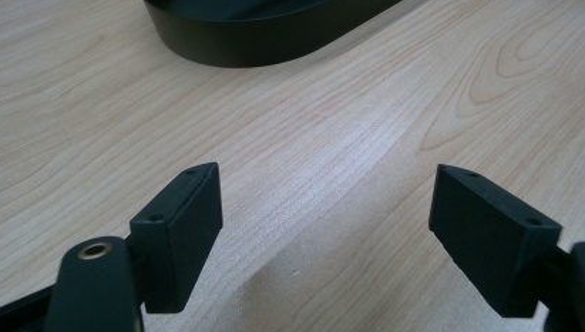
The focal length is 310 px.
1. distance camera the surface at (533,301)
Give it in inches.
2.6
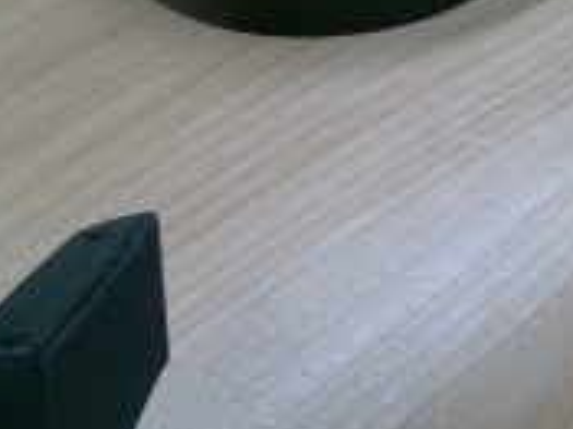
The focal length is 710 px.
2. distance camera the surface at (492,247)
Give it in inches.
6.2
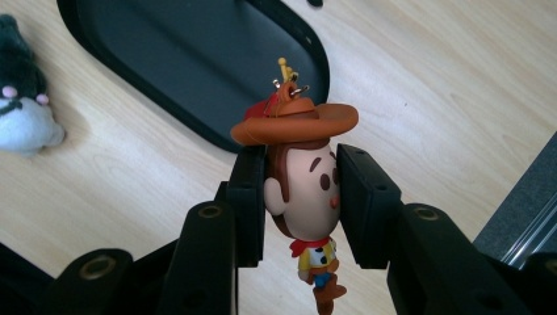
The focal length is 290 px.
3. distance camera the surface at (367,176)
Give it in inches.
3.2
